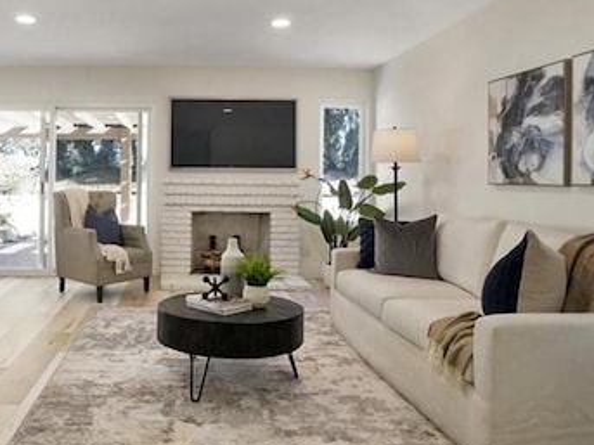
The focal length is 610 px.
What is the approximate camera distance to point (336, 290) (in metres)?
4.74

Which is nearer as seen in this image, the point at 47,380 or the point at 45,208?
the point at 47,380

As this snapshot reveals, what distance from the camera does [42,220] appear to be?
22.2 feet

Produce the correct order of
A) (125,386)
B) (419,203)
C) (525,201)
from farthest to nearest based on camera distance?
1. (419,203)
2. (525,201)
3. (125,386)

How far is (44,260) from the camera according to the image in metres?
6.83

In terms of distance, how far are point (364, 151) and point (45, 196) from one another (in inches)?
149

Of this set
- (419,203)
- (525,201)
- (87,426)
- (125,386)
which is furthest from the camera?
(419,203)

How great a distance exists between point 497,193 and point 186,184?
3528 millimetres

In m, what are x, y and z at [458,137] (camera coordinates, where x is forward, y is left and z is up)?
(5.23, -1.29, 0.70)

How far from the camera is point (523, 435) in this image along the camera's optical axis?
250cm

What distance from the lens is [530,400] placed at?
2.49m

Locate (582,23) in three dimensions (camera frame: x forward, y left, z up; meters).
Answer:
(3.65, -1.56, 1.11)

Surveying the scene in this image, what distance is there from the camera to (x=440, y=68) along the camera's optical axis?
554 centimetres

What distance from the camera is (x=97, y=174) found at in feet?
22.7

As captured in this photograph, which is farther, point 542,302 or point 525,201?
point 525,201

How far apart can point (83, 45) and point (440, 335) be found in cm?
447

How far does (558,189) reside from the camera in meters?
3.88

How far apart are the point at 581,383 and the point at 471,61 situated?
10.1 feet

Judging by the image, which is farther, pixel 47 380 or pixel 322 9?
pixel 322 9

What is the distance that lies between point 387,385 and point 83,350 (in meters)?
1.91

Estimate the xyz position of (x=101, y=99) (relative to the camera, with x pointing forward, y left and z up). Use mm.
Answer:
(6760, 2257, 1418)

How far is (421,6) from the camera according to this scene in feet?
15.4

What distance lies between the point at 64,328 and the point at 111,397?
1.60 meters
